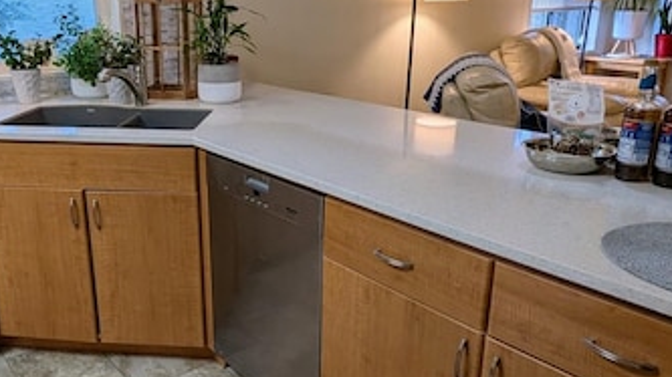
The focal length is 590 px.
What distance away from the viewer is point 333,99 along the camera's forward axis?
262 cm

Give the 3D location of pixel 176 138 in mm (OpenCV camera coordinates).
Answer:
(-545, -171, 1922)

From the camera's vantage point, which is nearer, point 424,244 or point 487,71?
point 424,244

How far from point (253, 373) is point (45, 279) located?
86 centimetres

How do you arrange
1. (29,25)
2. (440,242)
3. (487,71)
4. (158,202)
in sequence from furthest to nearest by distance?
(487,71)
(29,25)
(158,202)
(440,242)

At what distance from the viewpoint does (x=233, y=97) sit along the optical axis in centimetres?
250

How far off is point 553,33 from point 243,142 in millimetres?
4323

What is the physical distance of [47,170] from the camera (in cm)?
194

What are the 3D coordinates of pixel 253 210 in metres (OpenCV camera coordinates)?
(-0.26, 0.07, 1.76)

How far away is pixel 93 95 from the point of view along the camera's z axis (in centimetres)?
251

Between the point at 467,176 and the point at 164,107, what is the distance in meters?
1.39

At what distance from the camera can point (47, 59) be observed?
245cm

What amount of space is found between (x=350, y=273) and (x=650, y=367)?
2.19ft

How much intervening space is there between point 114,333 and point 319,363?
0.93 metres

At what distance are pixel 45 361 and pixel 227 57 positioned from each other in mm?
1463

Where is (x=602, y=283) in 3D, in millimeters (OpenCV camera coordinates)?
(421, 154, 1032)

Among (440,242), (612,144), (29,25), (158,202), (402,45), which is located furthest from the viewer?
(402,45)

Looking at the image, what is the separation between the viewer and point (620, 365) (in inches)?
41.1

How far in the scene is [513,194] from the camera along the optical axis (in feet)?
4.71

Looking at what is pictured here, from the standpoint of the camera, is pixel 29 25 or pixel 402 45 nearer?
pixel 29 25

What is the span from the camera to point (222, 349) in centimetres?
210

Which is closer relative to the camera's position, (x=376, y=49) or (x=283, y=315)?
(x=283, y=315)

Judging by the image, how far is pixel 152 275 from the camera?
2.06 meters
